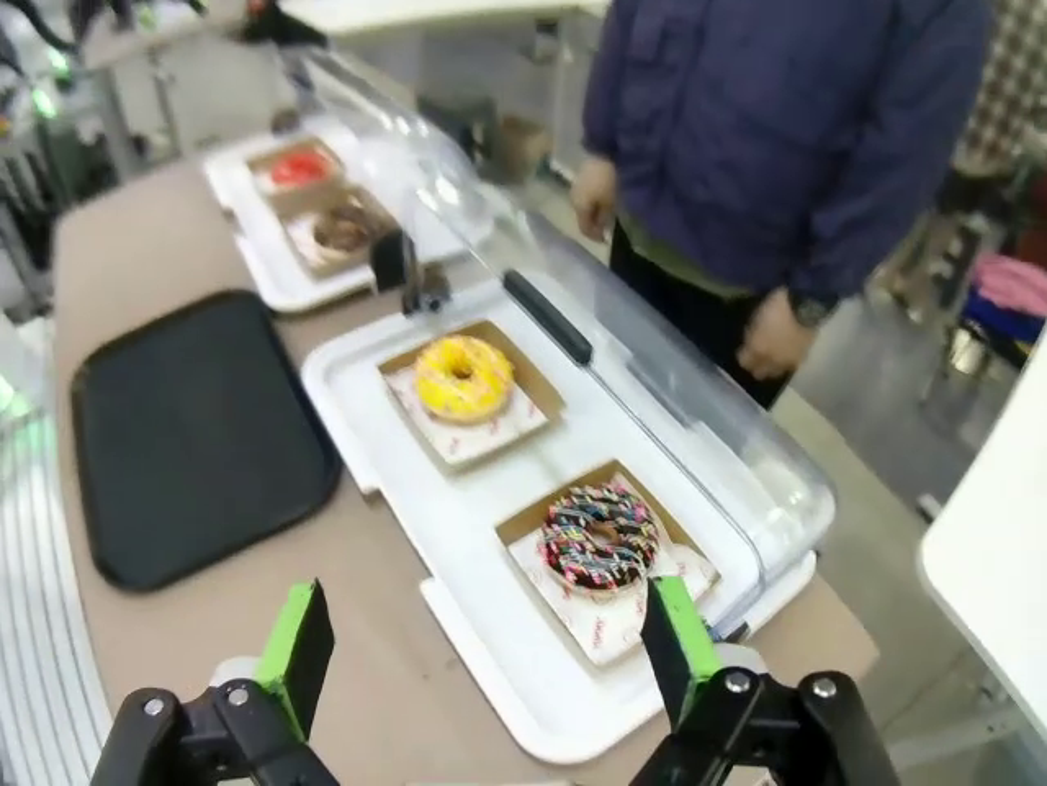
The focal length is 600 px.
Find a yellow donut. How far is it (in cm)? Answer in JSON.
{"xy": [463, 377], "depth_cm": 58.1}
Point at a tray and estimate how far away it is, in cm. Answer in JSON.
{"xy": [449, 514], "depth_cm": 51.6}
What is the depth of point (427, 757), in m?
0.389
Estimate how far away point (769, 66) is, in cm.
44.0
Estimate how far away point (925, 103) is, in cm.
38.3
